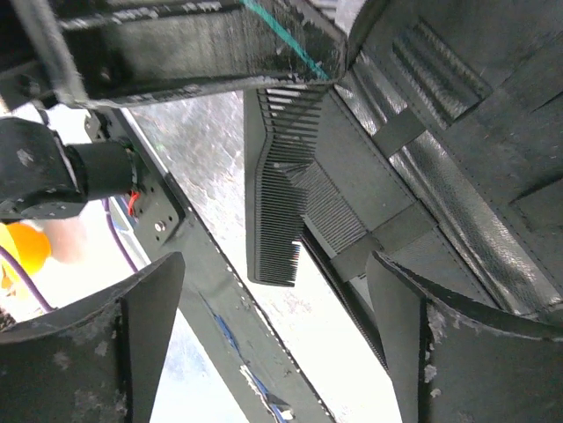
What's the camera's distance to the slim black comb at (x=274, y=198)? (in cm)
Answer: 14.6 centimeters from the camera.
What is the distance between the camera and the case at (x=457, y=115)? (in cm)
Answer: 17.1 centimeters, roughly.
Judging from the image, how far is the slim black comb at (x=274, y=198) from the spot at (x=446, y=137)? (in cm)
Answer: That's roughly 10.6 centimeters.
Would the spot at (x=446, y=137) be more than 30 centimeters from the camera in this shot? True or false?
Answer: false
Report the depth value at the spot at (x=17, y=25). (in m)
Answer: 0.100 meters or so.
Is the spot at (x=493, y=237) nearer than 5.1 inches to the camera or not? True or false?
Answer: false
